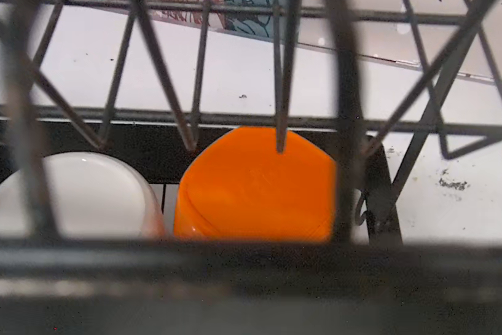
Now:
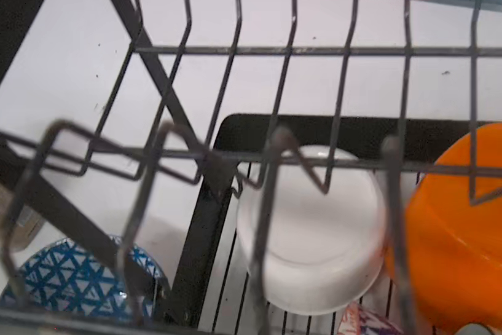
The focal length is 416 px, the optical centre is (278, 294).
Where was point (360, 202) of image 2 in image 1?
[122, 202]
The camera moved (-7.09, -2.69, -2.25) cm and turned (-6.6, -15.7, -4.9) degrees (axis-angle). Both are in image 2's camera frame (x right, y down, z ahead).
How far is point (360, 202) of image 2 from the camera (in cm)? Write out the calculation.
Same point in image 1: (122, 202)
Lens distortion: small, but non-square pixels can throw off triangulation
Depth ≈ 27.1 cm
